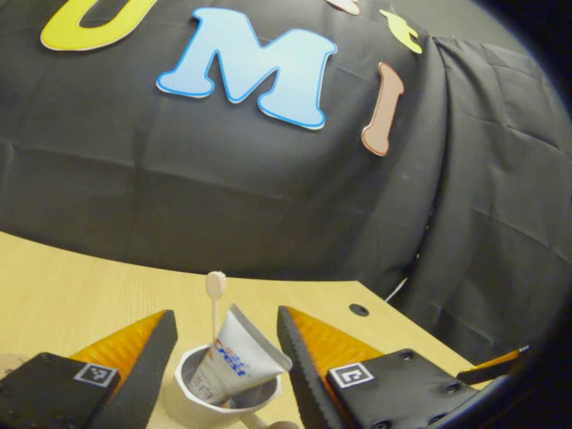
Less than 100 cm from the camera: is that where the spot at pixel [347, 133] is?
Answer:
yes
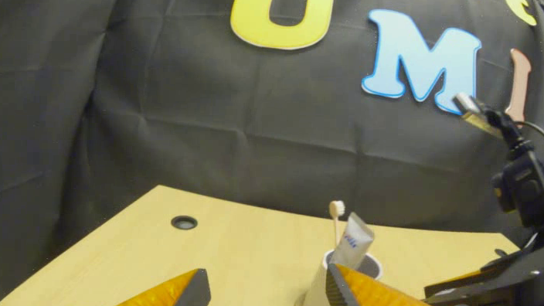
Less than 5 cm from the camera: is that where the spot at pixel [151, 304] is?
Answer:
no
